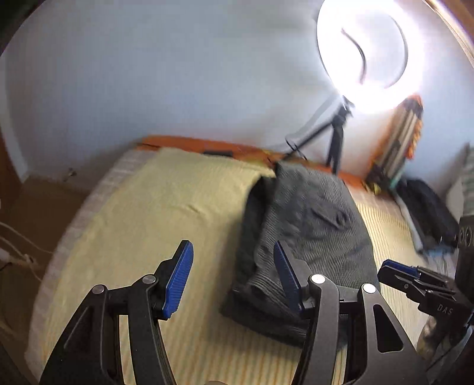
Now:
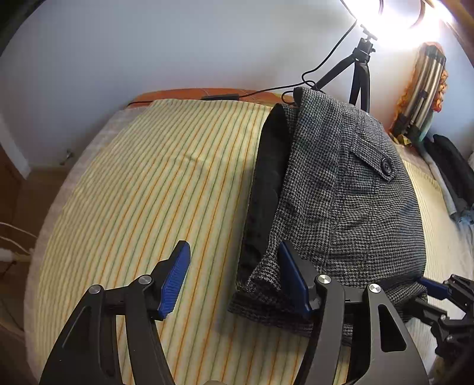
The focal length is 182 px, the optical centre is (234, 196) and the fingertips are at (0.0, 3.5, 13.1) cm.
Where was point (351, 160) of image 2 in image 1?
[311, 217]
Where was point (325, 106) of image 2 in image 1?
[295, 177]
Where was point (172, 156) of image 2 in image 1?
[178, 203]
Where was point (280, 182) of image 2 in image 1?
[257, 233]
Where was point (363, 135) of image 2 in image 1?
[323, 196]
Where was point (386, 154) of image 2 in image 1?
[342, 209]
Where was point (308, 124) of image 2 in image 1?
[281, 192]
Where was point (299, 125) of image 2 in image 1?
[274, 192]
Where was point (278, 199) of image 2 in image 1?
[256, 244]
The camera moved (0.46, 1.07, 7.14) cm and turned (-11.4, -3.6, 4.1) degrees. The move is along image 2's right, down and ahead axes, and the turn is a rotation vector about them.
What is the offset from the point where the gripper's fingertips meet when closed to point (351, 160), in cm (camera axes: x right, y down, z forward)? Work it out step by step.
Same point in image 1: (311, 217)
Lens distortion: too large to triangulate
Depth: about 14.4 cm
Right of the camera: about 11.1 cm
Down from the camera: about -3.4 cm
Offset = (right, down, depth) - fingertips = (11.1, -3.4, 14.4) - (0.0, 3.5, 13.1) = (11.1, -6.9, 1.3) cm
Between the fingers? no
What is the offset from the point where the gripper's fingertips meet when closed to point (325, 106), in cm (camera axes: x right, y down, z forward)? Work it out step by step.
Same point in image 1: (295, 177)
Lens distortion: too large to triangulate
Depth: about 15.4 cm
Right of the camera: about 9.4 cm
Down from the camera: about -9.3 cm
Offset = (right, down, depth) - fingertips = (9.4, -9.3, 15.4) - (0.0, 3.5, 13.1) = (9.4, -12.8, 2.3) cm
Between the fingers? no
